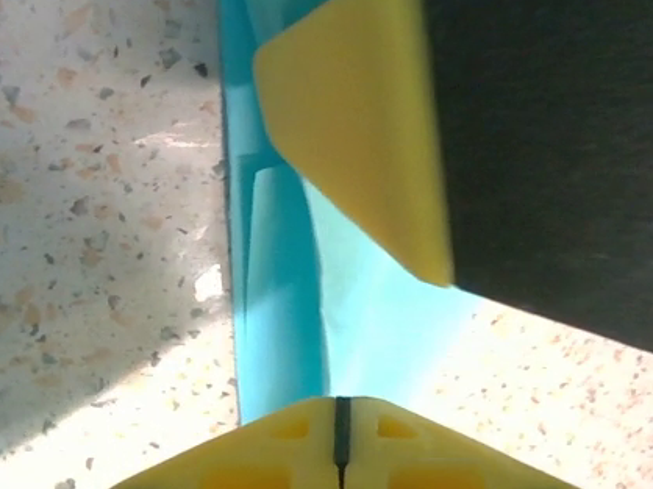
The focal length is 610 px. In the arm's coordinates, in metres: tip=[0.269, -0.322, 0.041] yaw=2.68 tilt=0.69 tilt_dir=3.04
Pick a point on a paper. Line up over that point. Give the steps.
Paper: pixel (288, 333)
Where the gripper would land: (246, 354)
Offset right in the image ≈ 0.009 m
Offset up in the image ≈ 0.002 m
Image right, in the arm's axes = (cos(yaw), sin(yaw)) = (cos(2.68), sin(2.68)) = (-0.895, 0.445)
Image up, in the arm's axes = (-sin(yaw), cos(yaw)) = (-0.445, -0.895)
Move = offset right * image right + offset up * image up = 0.009 * (-0.895, 0.445) + 0.002 * (-0.445, -0.895) = (-0.009, 0.002) m
New position = tip + move = (0.269, -0.322) + (-0.009, 0.002) = (0.260, -0.320) m
Length of the move = sqrt((-0.009)^2 + 0.002^2) = 0.009 m
Lined up already (within 0.02 m)? 0.009 < 0.02, so yes
